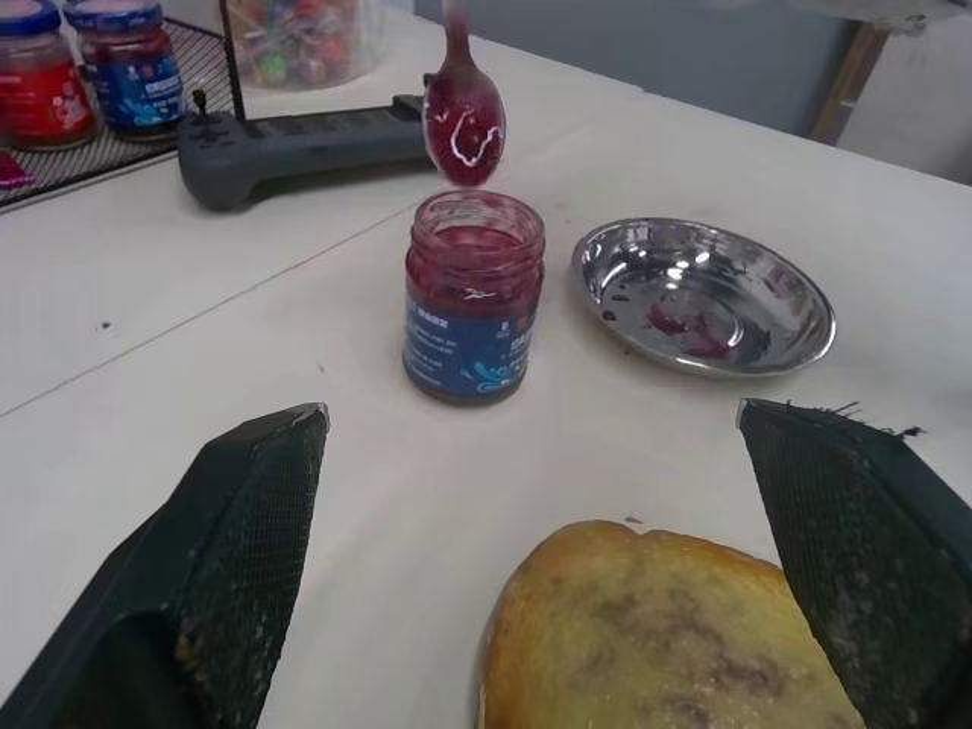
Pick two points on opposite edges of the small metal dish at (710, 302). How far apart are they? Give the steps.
True size ≈ 13.7 cm
Endpoints: (573, 262), (832, 338)
Size in pixels = √((832 - 573)² + (338 - 262)²) = 270 px
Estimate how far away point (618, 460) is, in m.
0.258
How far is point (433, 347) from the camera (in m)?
0.252
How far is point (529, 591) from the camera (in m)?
0.193
